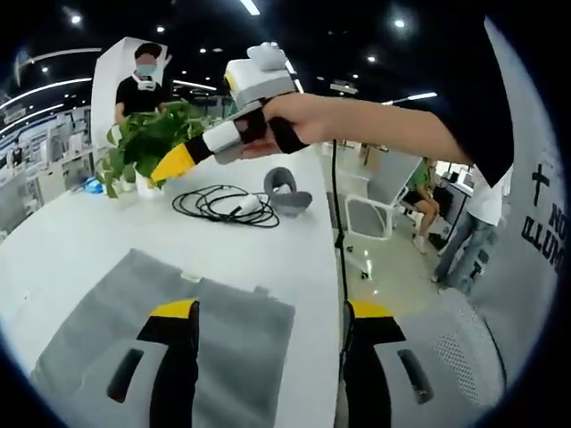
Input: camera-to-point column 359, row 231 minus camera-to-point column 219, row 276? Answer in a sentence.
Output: Seen from the camera, point column 359, row 231 lies further off than point column 219, row 276 by about 76.9cm.
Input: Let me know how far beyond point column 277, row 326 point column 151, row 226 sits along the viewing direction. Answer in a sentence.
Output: The additional distance from the camera to point column 151, row 226, beyond point column 277, row 326, is 15.5cm.
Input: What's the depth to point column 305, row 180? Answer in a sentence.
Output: Point column 305, row 180 has a depth from the camera of 83.4cm.
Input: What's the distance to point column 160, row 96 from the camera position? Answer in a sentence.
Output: Point column 160, row 96 sits 110.2cm from the camera.
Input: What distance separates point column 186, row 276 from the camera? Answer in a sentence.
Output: The z-distance from the camera to point column 186, row 276 is 28.8cm.
